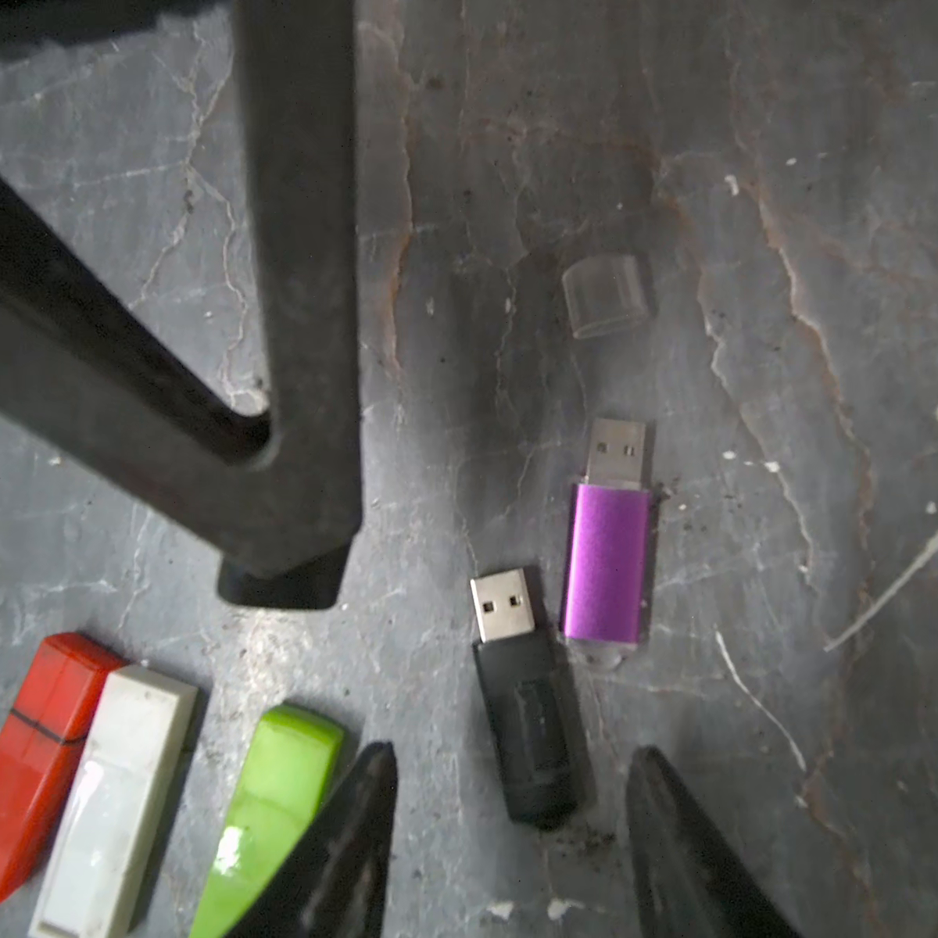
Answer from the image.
From where the picture was taken, the black usb drive located at (511, 656) is about 11.3 centimetres away.
From the image, the width of the black usb drive located at (511, 656) is estimated at 1.6 centimetres.
